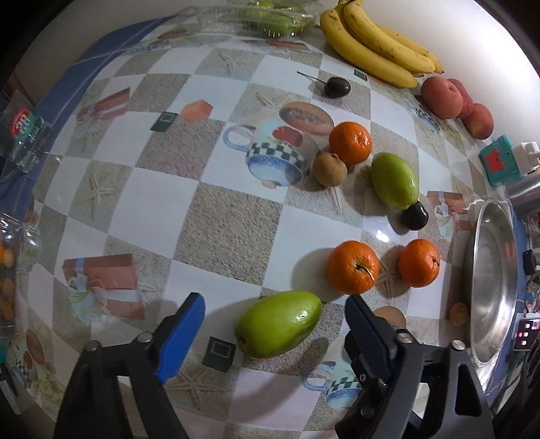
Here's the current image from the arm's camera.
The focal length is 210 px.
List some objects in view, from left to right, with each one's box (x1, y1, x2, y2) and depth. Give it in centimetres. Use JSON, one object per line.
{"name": "green mango", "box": [234, 291, 322, 359], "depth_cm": 10.2}
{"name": "dark cherry", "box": [297, 71, 351, 98], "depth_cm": 15.8}
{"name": "green mango", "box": [370, 153, 419, 210], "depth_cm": 13.3}
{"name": "dark cherry", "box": [400, 201, 429, 231], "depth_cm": 14.4}

